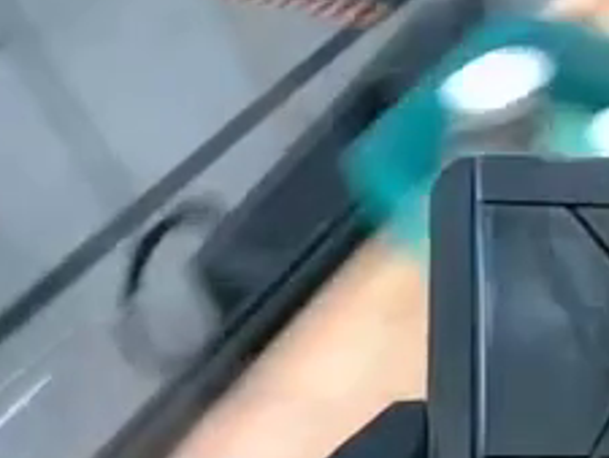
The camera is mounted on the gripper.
Which is the more faraway one, pixel (85, 288) or pixel (453, 275)? Answer in a sentence.
=> I'd go with pixel (85, 288).
Which one is closer up, pixel (79, 20) or pixel (161, 90)? Tell me briefly.
=> pixel (161, 90)
Could you estimate how far pixel (28, 318) is from the camera? Answer in a sentence.
=> I'd estimate 1.84 meters.
